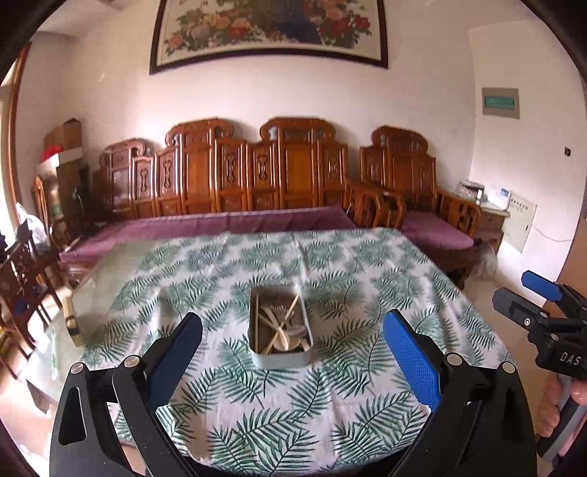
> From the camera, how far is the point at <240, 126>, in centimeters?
Somewhere near 138.3 centimeters.
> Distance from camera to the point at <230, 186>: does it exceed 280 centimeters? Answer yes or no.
No.
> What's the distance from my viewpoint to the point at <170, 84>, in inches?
The depth is 45.2 inches.
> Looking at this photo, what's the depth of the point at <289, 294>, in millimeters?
The camera is 566 millimeters from the point at <289, 294>.
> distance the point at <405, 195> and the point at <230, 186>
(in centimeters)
131.9 centimeters or so.
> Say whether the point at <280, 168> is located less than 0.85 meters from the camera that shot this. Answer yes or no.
No.
